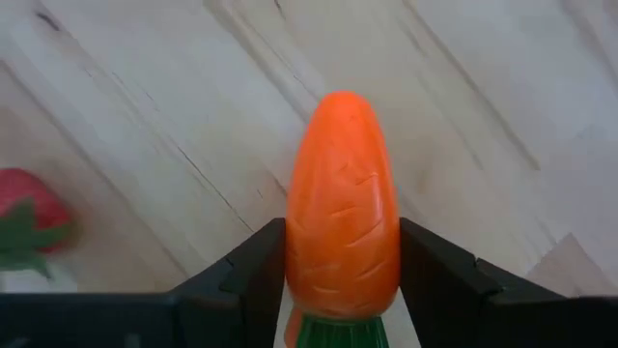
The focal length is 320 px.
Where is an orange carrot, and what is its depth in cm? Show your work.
Pixel: (343, 207)
Edge pixels: (286, 219), (399, 219)
Apparent span = 399 − 286 = 113 px
Real span ≈ 3.5 cm
Depth = focal length × real span / apparent span = 320 × 3.5 / 113 = 9.9 cm
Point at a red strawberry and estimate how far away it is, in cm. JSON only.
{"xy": [24, 227], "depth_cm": 10.3}
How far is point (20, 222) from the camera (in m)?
0.102
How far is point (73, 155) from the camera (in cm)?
13.0
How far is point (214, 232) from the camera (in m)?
0.136
